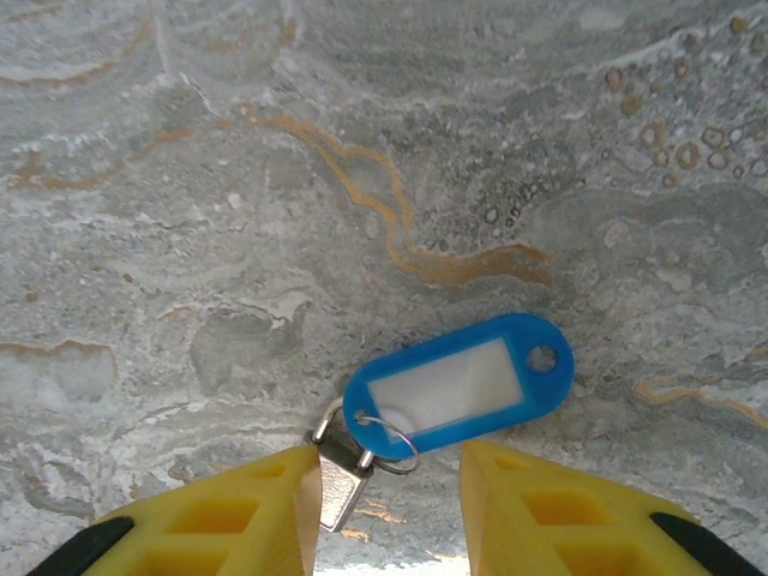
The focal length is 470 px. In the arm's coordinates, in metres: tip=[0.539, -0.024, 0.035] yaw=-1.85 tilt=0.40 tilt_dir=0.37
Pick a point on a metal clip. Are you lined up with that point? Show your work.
Metal clip: at (343, 474)
Where the gripper would land: (398, 449)
Error right in the image ≈ -0.014 m
Error up in the image ≈ -0.008 m
Image right, in the arm's axes = (cos(yaw), sin(yaw)) = (cos(-1.85), sin(-1.85)) = (-0.276, -0.961)
Image up, in the arm's axes = (-sin(yaw), cos(yaw)) = (0.961, -0.276)
Move = error right × image right + error up × image up = -0.014 × (-0.276, -0.961) + (-0.008) × (0.961, -0.276) = (-0.004, 0.016) m
Goal = tip + move = (0.539, -0.024) + (-0.004, 0.016) = (0.535, -0.008) m
Distance to move = √((-0.004)² + 0.016²) = 0.016 m
Lined up (within 0.02 m)? 0.016 < 0.02, so yes
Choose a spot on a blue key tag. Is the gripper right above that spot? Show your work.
Blue key tag: at (462, 383)
Where the gripper would land: (398, 449)
Error right in the image ≈ 0.013 m
Error up in the image ≈ 0.015 m
Image right, in the arm's axes = (cos(yaw), sin(yaw)) = (cos(-1.85), sin(-1.85)) = (-0.276, -0.961)
Image up, in the arm's axes = (-sin(yaw), cos(yaw)) = (0.961, -0.276)
Move = error right × image right + error up × image up = 0.013 × (-0.276, -0.961) + 0.015 × (0.961, -0.276) = (0.011, -0.017) m
Goal = tip + move = (0.539, -0.024) + (0.011, -0.017) = (0.550, -0.041) m
Distance to move = √(0.011² + (-0.017)²) = 0.02025 m
Lined up (within 0.02 m)? 0.02025 ≥ 0.02, so no
